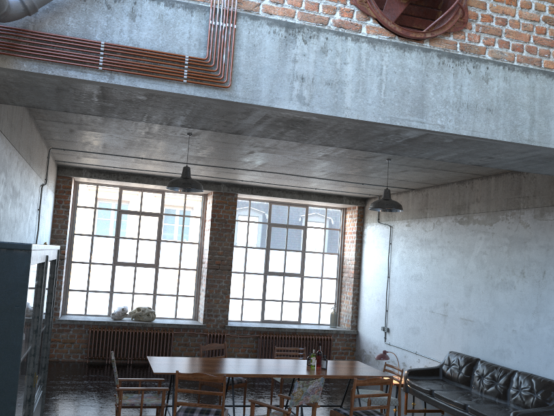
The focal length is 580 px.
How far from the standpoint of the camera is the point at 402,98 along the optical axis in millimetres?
4608

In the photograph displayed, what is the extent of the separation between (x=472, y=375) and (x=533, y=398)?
1.36 metres

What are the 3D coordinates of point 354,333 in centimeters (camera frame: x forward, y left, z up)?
(1325, -178, -287)

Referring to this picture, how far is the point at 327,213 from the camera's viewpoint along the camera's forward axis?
14.2m

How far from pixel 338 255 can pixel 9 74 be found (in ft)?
36.1

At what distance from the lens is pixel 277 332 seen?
42.0 ft

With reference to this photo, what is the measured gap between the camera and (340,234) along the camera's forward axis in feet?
46.6

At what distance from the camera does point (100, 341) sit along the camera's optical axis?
11492 millimetres

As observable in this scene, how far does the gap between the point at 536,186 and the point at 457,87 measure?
4.20 meters

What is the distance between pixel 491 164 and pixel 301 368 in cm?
364

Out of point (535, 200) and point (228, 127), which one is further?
point (535, 200)

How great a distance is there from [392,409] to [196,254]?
571cm

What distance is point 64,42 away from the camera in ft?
12.7

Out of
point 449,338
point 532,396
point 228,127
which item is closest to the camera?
point 228,127

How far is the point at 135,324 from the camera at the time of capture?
466 inches

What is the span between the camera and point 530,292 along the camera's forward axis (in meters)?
8.16

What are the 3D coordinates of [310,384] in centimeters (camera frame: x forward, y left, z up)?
(649, -38, -198)

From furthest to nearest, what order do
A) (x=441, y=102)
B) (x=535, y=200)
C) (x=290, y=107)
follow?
(x=535, y=200) → (x=441, y=102) → (x=290, y=107)

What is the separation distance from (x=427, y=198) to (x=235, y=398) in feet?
16.6

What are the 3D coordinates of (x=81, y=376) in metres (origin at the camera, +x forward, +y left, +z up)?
(10.23, 3.49, -3.00)

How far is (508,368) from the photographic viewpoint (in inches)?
320

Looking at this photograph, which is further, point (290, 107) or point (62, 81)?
point (290, 107)
